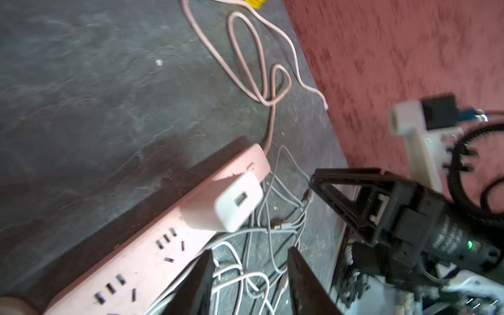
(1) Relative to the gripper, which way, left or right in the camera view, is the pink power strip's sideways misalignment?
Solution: Left
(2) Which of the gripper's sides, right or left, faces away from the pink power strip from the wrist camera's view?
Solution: Right
